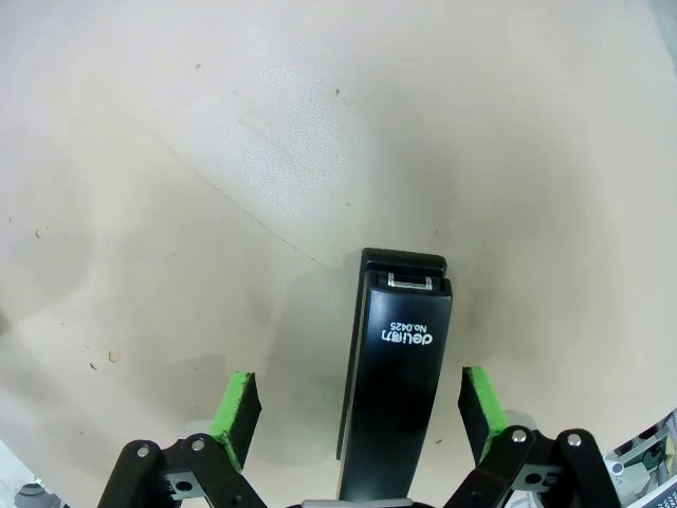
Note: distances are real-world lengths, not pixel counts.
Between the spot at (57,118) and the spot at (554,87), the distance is 20.9 cm.
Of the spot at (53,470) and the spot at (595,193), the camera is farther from the spot at (53,470).
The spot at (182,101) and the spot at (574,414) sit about 24.7 cm from each other.
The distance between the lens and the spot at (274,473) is 20.8 cm.
